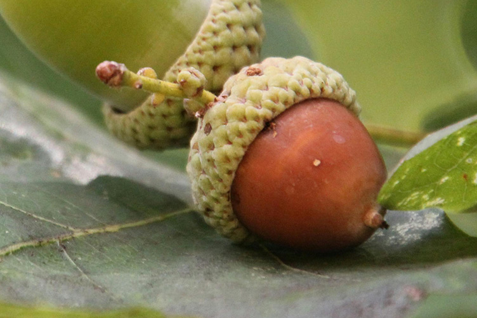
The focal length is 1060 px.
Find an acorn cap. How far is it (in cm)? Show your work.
Pixel: (246, 123)
Endpoints: (195, 204), (304, 58)
Apparent size = sqrt((304 - 195)^2 + (204 - 58)^2) = 182 px
Real size: about 2.1 cm
Depth = focal length * real size / apparent size = 1060 * 2.1 / 182 = 12.2 cm
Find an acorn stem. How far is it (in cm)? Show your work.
Pixel: (156, 84)
Endpoints: (96, 71), (213, 92)
Apparent size = sqrt((213 - 96)^2 + (92 - 71)^2) = 119 px
Real size: about 1.3 cm
Depth = focal length * real size / apparent size = 1060 * 1.3 / 119 = 11.6 cm
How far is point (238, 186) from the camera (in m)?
0.119
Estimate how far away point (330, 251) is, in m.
0.116
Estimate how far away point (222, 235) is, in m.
0.126
